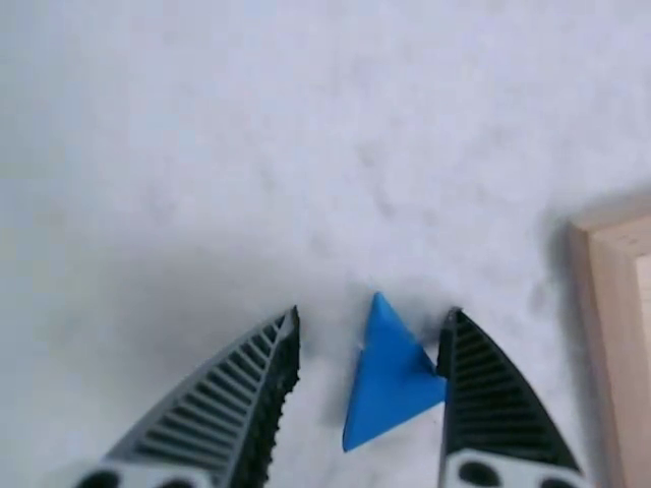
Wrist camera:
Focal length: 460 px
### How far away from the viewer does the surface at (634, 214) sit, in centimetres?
About 10.4 cm.

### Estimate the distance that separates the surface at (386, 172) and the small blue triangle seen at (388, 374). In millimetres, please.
About 51 mm.

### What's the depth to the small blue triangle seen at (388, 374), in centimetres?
About 11.7 cm.

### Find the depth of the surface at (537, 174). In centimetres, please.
About 10.3 cm.

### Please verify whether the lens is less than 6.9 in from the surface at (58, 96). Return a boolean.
True

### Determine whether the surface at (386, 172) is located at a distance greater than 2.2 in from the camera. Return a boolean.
True

